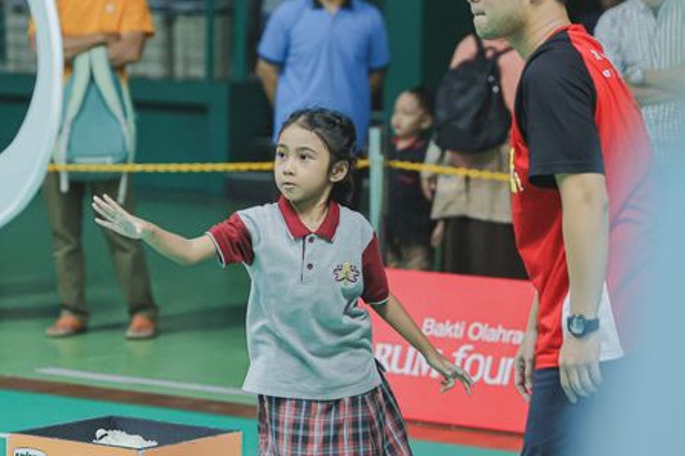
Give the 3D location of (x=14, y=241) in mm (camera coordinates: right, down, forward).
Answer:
(-2845, 121, 15768)

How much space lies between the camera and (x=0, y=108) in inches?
818

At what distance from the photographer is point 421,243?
35.8ft

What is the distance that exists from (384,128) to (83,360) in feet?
7.31

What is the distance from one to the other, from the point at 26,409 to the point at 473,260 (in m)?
2.65

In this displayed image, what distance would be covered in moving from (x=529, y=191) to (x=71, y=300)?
7295mm

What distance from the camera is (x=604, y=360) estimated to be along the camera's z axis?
426 cm

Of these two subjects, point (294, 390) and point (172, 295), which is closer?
point (294, 390)

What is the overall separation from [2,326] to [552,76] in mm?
8008

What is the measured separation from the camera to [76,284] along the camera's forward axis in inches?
450

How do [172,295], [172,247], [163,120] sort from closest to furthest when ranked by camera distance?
[172,247], [172,295], [163,120]

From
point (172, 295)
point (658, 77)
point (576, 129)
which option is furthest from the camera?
point (172, 295)

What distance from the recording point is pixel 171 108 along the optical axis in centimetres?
1982

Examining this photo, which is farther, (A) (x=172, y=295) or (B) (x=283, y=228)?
(A) (x=172, y=295)

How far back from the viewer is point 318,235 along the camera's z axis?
5.57 metres

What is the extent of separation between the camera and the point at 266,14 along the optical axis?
1906 centimetres

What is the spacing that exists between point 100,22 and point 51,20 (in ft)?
23.1

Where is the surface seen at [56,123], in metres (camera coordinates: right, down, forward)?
(-0.64, -0.23, 4.08)

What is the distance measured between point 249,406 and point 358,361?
13.2ft

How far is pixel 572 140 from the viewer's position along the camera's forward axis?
4.27 meters

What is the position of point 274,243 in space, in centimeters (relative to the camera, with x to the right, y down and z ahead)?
(-21, 5, 554)

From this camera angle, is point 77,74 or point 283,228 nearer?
point 283,228

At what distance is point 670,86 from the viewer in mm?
8811
